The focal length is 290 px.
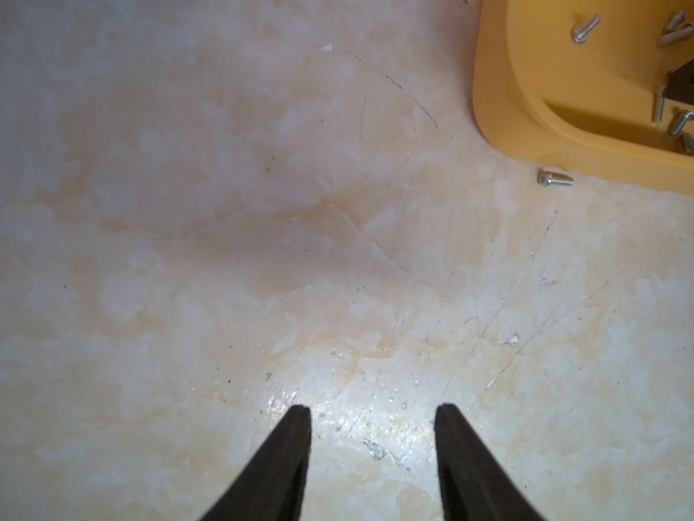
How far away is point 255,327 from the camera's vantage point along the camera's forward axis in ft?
0.626

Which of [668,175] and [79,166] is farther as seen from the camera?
[79,166]

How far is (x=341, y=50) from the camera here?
18.9 centimetres

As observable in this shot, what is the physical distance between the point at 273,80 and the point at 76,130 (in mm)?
119

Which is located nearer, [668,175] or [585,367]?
[668,175]

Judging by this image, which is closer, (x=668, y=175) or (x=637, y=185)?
(x=668, y=175)

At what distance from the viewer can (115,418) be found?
7.42 inches

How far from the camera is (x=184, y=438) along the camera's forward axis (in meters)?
0.190

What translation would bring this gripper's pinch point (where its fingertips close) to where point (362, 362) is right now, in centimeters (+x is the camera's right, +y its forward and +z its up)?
(0.4, 9.8, -1.4)

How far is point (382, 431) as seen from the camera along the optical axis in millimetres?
195

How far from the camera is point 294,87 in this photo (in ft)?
0.619

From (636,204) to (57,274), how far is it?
38.7cm

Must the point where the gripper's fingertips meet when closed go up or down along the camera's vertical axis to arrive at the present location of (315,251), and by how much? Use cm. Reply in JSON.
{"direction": "up", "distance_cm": 5.5}

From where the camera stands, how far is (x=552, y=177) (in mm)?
194

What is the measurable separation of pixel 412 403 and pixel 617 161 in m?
0.178

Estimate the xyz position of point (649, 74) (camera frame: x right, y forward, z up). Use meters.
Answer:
(0.220, 0.193, 0.127)

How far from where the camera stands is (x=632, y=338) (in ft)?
0.661

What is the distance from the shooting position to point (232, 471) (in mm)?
192

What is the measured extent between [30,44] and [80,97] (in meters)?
0.038

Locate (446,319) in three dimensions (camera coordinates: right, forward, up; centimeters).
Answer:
(6.8, 19.6, -3.8)

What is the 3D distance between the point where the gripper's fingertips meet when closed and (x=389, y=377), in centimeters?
10.4

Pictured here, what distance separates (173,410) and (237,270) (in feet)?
0.294

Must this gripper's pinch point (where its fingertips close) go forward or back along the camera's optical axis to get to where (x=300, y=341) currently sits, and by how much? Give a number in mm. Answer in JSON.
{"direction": "forward", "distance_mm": 97}

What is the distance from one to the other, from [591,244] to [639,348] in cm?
8.3

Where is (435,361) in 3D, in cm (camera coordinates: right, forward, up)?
(6.1, 19.6, -6.5)
